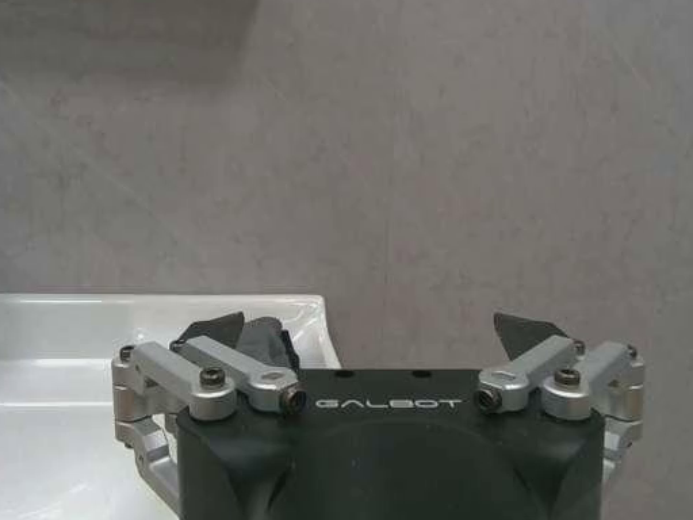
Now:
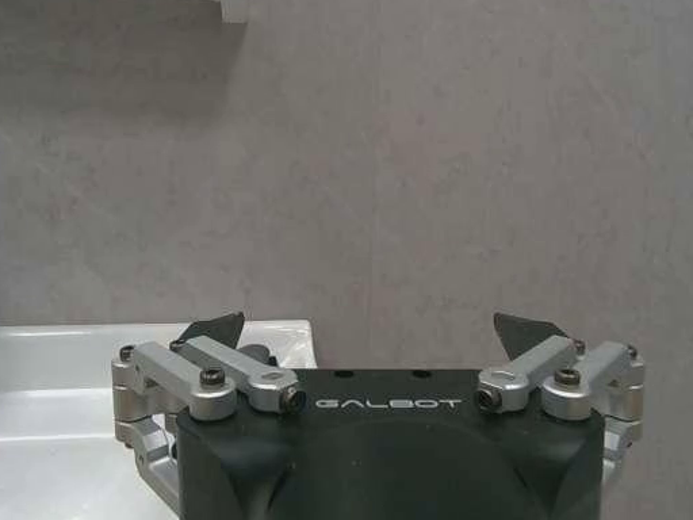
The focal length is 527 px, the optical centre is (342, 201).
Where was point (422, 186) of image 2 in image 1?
[442, 159]
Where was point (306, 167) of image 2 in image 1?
[322, 136]
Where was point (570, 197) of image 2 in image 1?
[595, 173]
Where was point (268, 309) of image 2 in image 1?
[280, 281]
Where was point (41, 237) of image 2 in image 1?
[49, 203]
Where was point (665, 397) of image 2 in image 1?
[691, 386]
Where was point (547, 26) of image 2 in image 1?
out of view
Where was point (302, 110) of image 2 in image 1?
[318, 77]
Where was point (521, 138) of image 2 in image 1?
[545, 111]
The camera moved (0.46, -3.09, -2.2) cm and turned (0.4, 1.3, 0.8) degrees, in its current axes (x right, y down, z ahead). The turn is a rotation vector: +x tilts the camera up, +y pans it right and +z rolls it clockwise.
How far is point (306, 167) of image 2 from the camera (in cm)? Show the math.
Match in image 1: (322, 136)
Lens distortion: small
Without the rotation = (322, 136) rotated by (-0.4, -1.3, -0.8) degrees = (309, 140)
Parallax in y = 140 - 167 = -27 px
Pixels from centre = 140 - 201 = -61 px
Depth = (focal length * move down - pixels from centre * move ahead) / parallax = (527 * (-3.09) - (-61) * (-2.2)) / (-27) = (-1628.43 - 134.2) / (-27) = -1762.63 / (-27) = 65.3 cm
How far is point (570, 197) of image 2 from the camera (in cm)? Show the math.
Match in image 1: (595, 173)
Lens distortion: small
Without the rotation = (595, 173) rotated by (-0.4, -1.3, -0.8) degrees = (580, 174)
Parallax in y = 174 - 197 = -23 px
Pixels from centre = 174 - 201 = -27 px
Depth = (focal length * move down - pixels from centre * move ahead) / parallax = (527 * (-3.09) - (-27) * (-2.2)) / (-23) = (-1628.43 - 59.4) / (-23) = -1687.83 / (-23) = 73.4 cm
